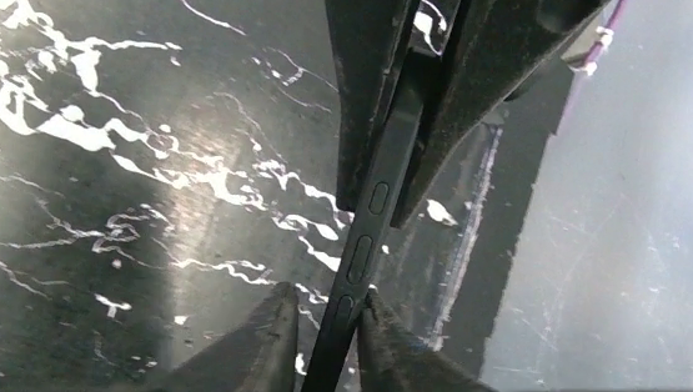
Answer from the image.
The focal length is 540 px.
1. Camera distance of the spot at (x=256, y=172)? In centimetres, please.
~30.2 centimetres.
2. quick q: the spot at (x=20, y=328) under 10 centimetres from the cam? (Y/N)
N.
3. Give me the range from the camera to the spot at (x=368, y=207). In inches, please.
~4.7 inches.
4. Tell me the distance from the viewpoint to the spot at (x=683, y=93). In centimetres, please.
~58.8 centimetres.
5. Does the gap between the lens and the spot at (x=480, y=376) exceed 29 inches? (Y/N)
N.
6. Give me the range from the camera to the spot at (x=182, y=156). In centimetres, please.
~27.9 centimetres.
